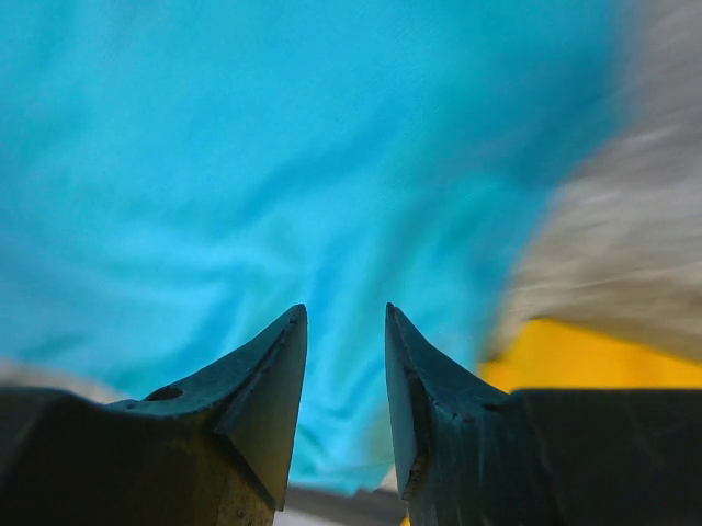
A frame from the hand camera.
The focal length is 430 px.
How far does the teal cloth @ (217, 164) sit to either side of the jaws? Give it in inches. Digits only. Use signs: + is right. Answer: -2.6
If the end effector travels 2.2 inches straight along where it's pointed, does it stop short of the teal cloth @ (217, 164)? Reply YES or NO. Answer: YES.
